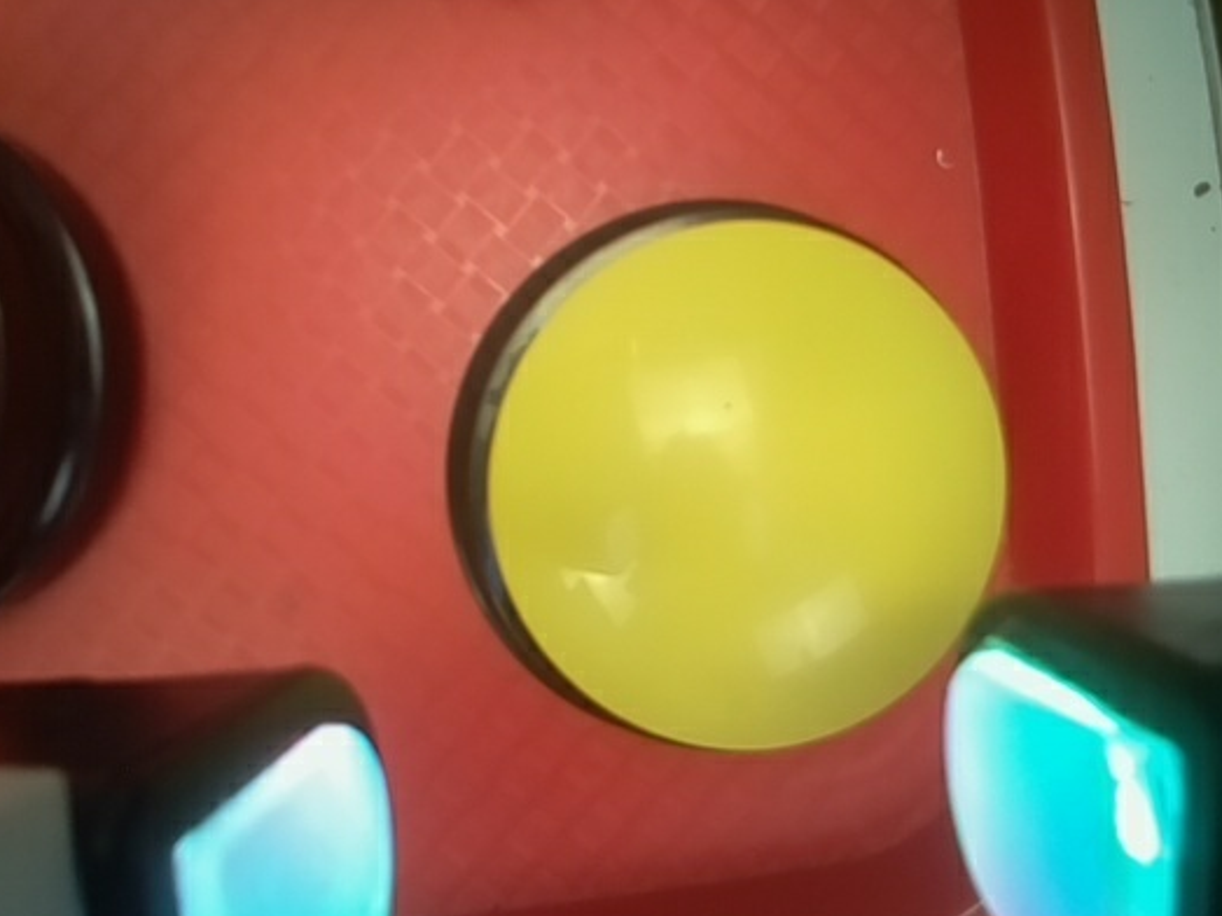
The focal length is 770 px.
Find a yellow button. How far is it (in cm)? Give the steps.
Pixel: (739, 480)
Edges: (628, 727), (828, 228)
Apparent span = √((828 - 628)² + (727 - 228)²) = 538 px
True span ≈ 7.2 cm
Distance from the camera = focal length · true span / apparent span = 770 · 7.2 / 538 = 10.3 cm
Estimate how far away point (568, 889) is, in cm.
13.7
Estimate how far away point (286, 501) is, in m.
0.13
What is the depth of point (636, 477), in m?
0.10
